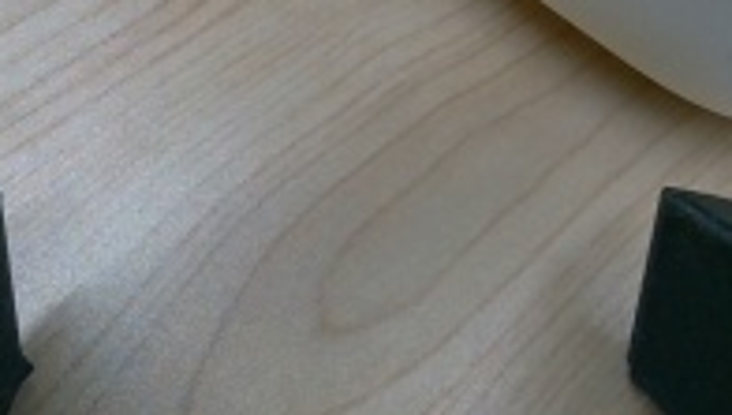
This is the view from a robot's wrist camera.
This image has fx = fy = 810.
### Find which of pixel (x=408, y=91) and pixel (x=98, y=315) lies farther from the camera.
pixel (x=408, y=91)

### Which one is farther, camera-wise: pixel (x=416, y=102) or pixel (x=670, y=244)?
pixel (x=416, y=102)

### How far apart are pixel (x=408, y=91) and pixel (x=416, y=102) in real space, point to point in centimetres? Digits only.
0.2

